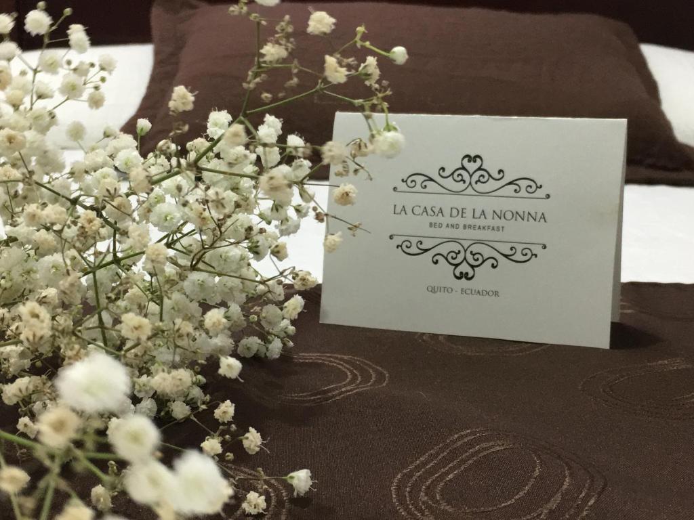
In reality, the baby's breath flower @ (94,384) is 1.1 centimeters wide.
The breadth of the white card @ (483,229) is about 10.4 centimeters.
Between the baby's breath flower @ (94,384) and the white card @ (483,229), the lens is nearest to the baby's breath flower.
